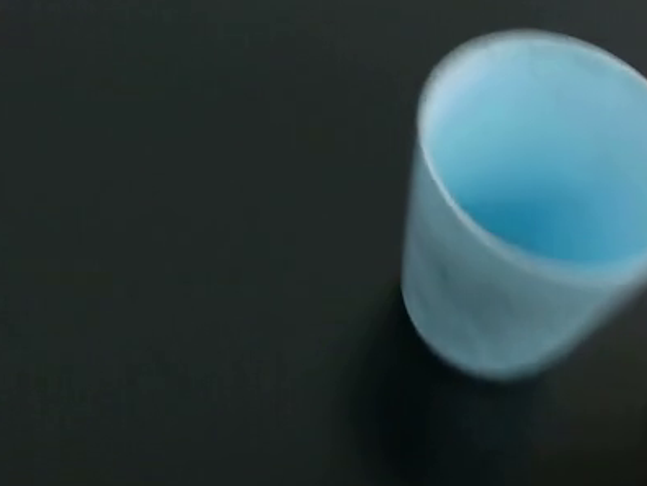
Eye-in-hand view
* **the spot at x=293, y=334 or the spot at x=177, y=100 farther away:** The spot at x=177, y=100.
* **nearer item, the spot at x=610, y=22 vs the spot at x=223, y=239:** The spot at x=223, y=239.
* **the spot at x=84, y=354 distance from viewpoint:** 316 millimeters.
* **estimated depth of the spot at x=423, y=185:** 264 millimeters.
